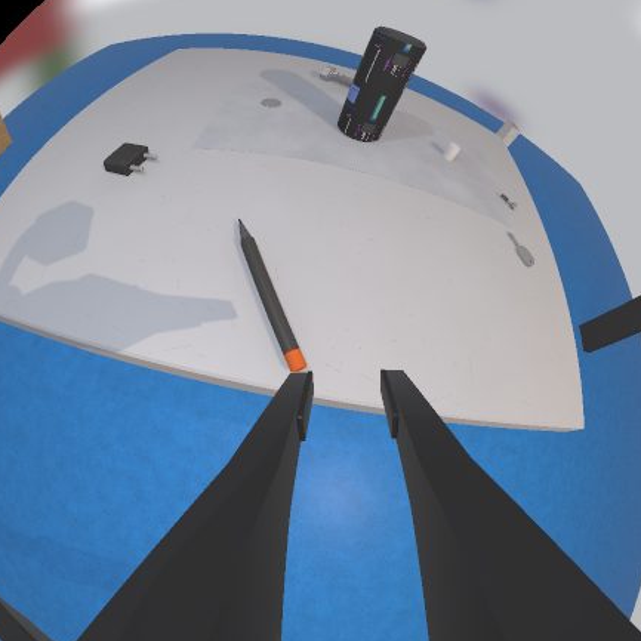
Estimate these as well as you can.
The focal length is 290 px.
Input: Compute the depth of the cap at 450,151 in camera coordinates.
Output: 30.5 cm.
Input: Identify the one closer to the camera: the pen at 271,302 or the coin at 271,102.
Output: The pen.
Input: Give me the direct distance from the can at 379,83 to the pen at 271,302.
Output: 23.9 cm.
